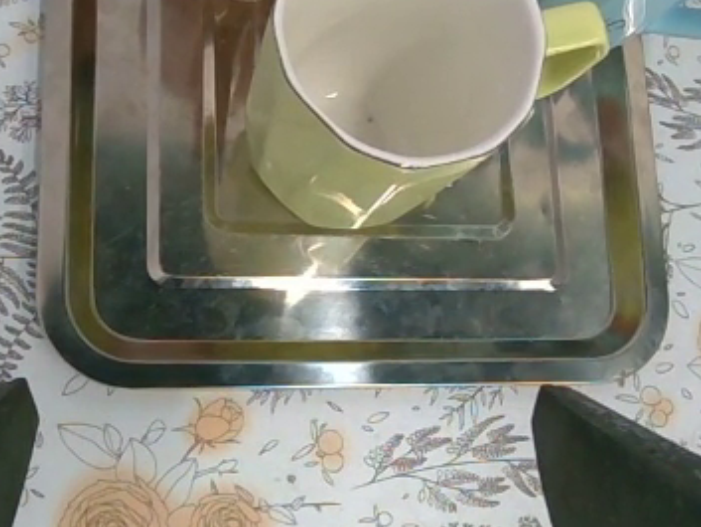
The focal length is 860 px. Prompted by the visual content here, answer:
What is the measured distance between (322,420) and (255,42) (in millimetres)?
159

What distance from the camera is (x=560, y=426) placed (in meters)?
0.136

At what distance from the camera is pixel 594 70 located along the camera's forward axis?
399mm

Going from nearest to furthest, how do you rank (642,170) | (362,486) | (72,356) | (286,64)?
(286,64), (72,356), (362,486), (642,170)

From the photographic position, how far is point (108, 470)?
311mm

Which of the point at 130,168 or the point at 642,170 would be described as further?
the point at 642,170

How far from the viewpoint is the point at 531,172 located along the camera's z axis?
0.380 metres

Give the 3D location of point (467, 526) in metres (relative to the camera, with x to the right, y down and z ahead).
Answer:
(0.046, 0.105, 0.341)

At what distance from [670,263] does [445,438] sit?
133 millimetres

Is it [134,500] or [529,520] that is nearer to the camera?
[134,500]

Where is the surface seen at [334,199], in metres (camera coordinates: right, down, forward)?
(-0.006, -0.021, 0.293)

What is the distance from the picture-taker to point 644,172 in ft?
1.272

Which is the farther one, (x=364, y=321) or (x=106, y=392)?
(x=364, y=321)

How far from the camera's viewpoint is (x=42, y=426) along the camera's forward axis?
309 millimetres

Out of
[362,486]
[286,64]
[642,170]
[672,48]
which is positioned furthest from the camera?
[672,48]

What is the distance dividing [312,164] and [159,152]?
9.7 centimetres

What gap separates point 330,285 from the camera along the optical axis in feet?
1.137

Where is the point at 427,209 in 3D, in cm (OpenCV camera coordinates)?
(3.2, -2.2, 36.4)

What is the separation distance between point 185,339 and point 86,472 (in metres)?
0.062

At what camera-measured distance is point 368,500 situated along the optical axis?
1.093ft

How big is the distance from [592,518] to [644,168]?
0.292 meters

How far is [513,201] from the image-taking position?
1.230ft

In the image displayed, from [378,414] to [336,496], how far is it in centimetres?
3.6
